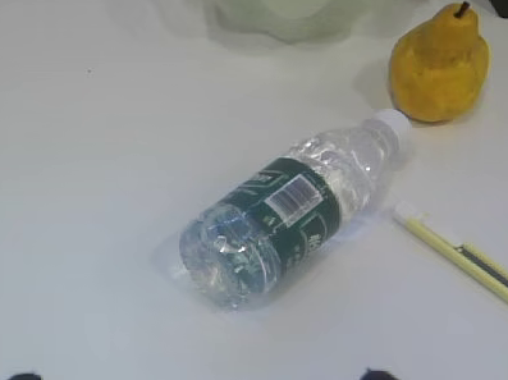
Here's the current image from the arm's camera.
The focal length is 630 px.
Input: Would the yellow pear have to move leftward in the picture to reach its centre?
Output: Yes
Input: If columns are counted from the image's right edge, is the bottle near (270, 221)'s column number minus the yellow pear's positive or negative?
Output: Positive
